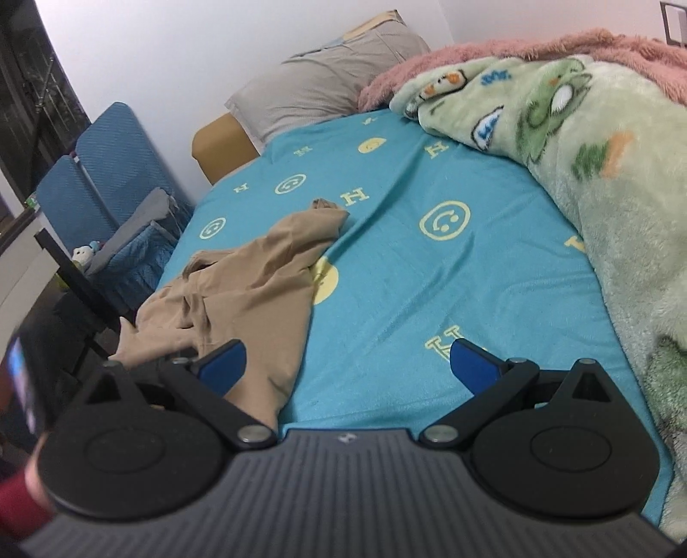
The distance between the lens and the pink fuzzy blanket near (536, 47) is 37.6 cm.
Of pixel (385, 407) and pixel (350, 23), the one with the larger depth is pixel (350, 23).
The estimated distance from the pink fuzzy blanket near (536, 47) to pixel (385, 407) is 58.4 cm.
